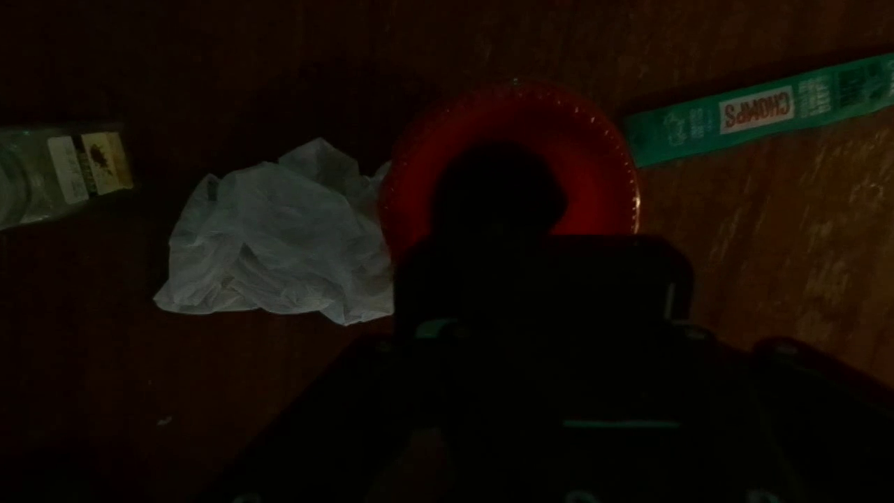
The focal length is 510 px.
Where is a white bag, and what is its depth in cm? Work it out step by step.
Position in the image: (281, 252)
Edges: (273, 311), (284, 155)
Span in pixels = sqrt((284 - 273)^2 + (311 - 155)^2) = 156 px
True span: about 10.0 cm
Distance = focal length * true span / span in pixels = 510 * 10.0 / 156 = 32.7 cm
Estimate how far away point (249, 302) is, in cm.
32.8
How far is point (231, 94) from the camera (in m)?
0.300
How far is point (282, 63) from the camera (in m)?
0.297
